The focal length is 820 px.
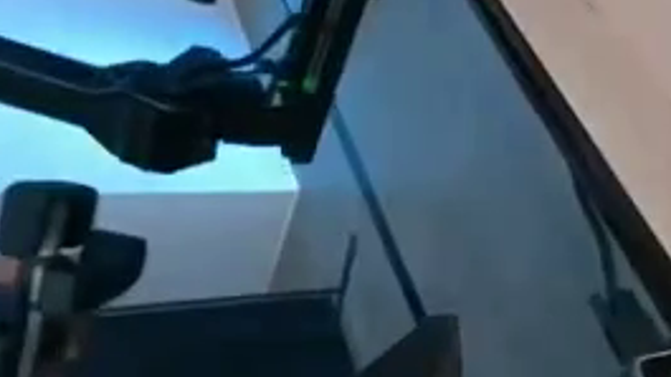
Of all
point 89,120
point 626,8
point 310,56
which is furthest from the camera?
point 310,56

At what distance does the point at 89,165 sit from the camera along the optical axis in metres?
3.04

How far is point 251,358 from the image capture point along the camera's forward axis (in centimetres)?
251.9

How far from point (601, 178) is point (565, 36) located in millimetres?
80

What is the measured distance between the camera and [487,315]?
1937 millimetres

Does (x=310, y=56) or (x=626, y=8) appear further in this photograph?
(x=310, y=56)

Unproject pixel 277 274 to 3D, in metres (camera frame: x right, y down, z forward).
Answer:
(-0.204, 0.330, 3.253)

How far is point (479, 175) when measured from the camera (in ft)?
6.41

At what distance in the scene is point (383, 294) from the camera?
2473 millimetres

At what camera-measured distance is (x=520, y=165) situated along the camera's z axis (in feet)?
5.88

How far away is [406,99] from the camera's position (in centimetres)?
231.6

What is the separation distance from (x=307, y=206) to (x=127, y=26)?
938mm

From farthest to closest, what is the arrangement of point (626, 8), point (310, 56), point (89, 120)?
point (310, 56), point (89, 120), point (626, 8)

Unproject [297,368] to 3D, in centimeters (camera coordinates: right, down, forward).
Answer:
(-10.2, 53.8, 252.7)

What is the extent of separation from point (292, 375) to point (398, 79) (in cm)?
92.5

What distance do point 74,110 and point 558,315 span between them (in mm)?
1247

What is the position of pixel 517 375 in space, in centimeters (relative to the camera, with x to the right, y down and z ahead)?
(41.3, 42.6, 181.5)

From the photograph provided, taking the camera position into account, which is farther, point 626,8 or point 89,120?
point 89,120

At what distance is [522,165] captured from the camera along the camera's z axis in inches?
70.55

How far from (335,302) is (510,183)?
3.630 ft

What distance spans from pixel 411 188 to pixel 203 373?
79.1 centimetres

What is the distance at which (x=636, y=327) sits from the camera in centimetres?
32.5
